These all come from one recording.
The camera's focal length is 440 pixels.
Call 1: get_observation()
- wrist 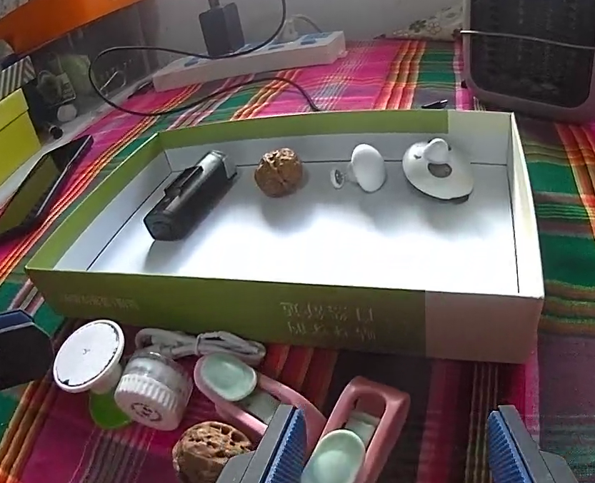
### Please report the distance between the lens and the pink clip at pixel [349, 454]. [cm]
roughly 11.0 centimetres

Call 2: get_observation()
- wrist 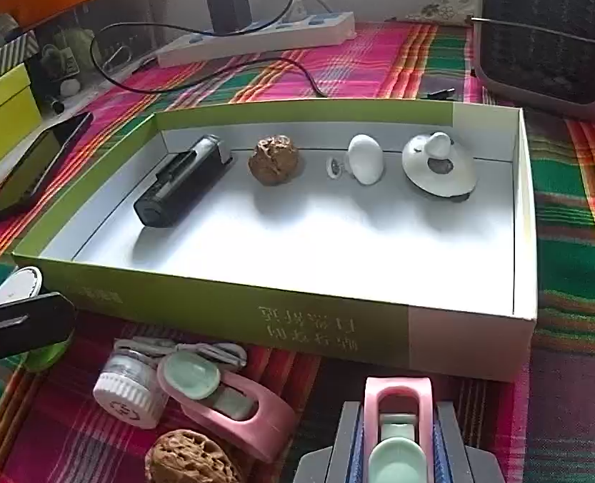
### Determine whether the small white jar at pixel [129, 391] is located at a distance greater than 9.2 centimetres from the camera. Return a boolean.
true

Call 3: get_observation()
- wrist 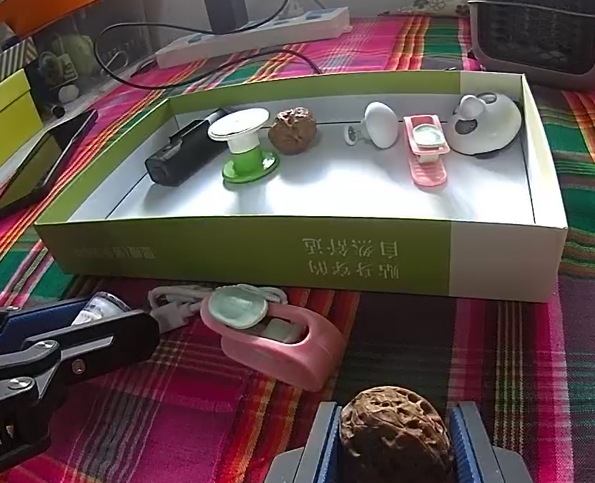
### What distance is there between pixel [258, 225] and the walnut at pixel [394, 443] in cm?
roughly 8.9 centimetres

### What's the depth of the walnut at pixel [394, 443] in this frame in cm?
roughly 9.1 centimetres

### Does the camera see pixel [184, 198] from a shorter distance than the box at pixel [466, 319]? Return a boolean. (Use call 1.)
false

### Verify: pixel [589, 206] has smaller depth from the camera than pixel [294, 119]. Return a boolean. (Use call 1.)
true

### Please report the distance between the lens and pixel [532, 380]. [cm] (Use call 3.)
roughly 11.9 centimetres

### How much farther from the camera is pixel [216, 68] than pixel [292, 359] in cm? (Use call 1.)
roughly 36.0 centimetres

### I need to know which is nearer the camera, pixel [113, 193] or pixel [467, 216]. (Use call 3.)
pixel [467, 216]

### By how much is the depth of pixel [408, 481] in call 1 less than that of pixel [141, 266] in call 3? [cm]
7.7 centimetres

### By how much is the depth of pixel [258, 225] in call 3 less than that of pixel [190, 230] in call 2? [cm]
7.9 centimetres

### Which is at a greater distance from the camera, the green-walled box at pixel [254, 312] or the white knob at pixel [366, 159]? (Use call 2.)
the white knob

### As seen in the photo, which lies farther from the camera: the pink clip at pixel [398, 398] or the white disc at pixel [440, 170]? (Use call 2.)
the white disc

